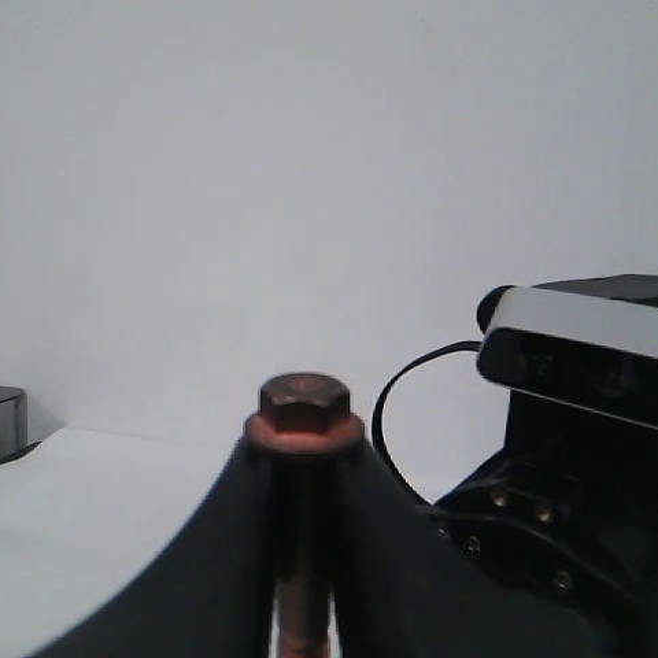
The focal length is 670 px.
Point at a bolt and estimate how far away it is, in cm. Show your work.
Position in the image: (302, 413)
Edge pixels: (259, 403), (350, 403)
Apparent span = 350 - 259 = 91 px
Physical span: about 1.5 cm
Distance = focal length * physical span / apparent span = 670 * 1.5 / 91 = 11.0 cm
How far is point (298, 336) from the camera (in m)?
0.772
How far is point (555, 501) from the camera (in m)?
0.184
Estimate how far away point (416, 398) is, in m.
0.744
